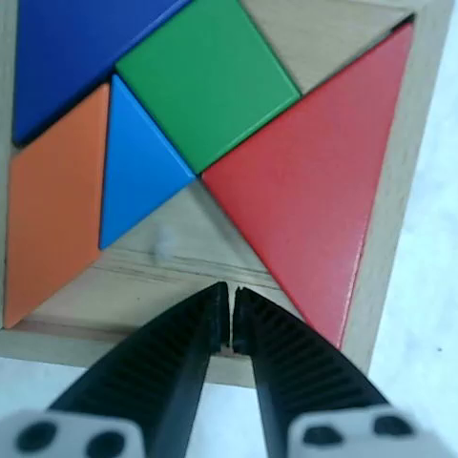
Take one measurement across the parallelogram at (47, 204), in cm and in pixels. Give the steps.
Real size ≈ 2.7 cm
Opposite edges: (9, 202), (101, 208)
Size in pixels = √((101 − 9)² + (208 − 202)²) = 92 px
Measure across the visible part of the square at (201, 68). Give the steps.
Real size ≈ 3.8 cm
Opposite edges: (167, 22), (251, 134)
Size in pixels = √((251 − 167)² + (134 − 22)²) = 140 px
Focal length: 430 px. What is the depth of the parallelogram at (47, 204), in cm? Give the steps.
Distance from the camera = focal length × real size / size in pixels = 430 × 2.7 / 92 = 12.6 cm
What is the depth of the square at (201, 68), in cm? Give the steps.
Distance from the camera = focal length × real size / size in pixels = 430 × 3.8 / 140 = 11.7 cm
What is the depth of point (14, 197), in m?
0.13
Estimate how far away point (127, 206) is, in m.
0.13
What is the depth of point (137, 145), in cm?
12.7
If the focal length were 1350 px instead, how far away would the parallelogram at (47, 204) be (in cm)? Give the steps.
Distance from the camera = focal length × real size / size in pixels = 1350 × 2.7 / 92 = 39.6 cm
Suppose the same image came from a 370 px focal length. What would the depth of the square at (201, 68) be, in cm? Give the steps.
Distance from the camera = focal length × real size / size in pixels = 370 × 3.8 / 140 = 10.0 cm
